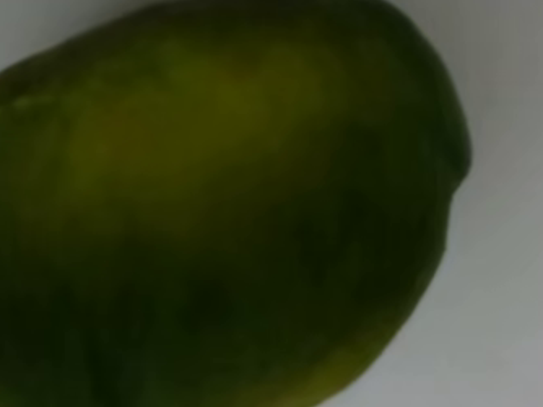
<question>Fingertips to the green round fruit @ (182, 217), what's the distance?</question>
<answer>~1.7 cm</answer>
